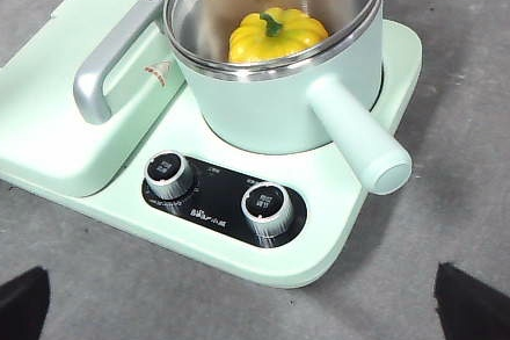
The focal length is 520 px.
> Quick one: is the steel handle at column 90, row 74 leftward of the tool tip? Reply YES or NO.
YES
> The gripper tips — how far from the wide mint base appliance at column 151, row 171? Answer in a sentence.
The Euclidean distance from the gripper fingertips to the wide mint base appliance is 10.7 inches.
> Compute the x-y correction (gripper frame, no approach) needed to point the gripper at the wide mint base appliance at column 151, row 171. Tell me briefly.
Shift 2.6 inches left and 3.0 inches down.
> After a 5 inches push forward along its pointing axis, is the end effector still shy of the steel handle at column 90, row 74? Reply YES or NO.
YES
